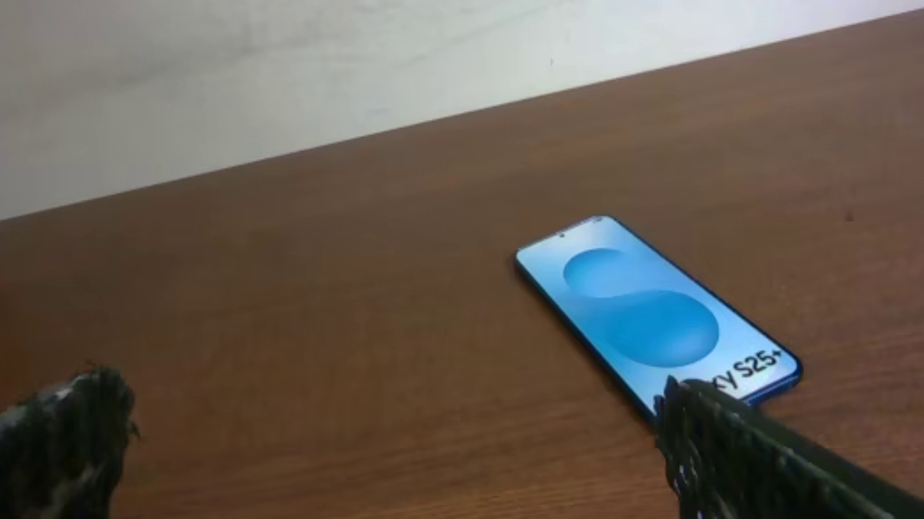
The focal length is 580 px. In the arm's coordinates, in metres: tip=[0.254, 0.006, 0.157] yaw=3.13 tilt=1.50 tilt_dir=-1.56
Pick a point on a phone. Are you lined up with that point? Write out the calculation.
Phone: pixel (657, 326)
Spot straight below the gripper: below the image
Error right in the image: about 0.097 m
Error up in the image: about 0.165 m
Image right, in the arm's axes = (cos(yaw), sin(yaw)) = (cos(3.13), sin(3.13)) = (-1.000, 0.012)
Image up, in the arm's axes = (-sin(yaw), cos(yaw)) = (-0.012, -1.000)
Move = error right * image right + error up * image up = 0.097 * (-1.000, 0.012) + 0.165 * (-0.012, -1.000) = (-0.099, -0.164) m
Target = tip + move = (0.254, 0.006) + (-0.099, -0.164) = (0.155, -0.158) m
Length of the move = sqrt((-0.099)^2 + (-0.164)^2) = 0.192 m
Lined up (within 0.02 m)? 0.192 >= 0.02, so no
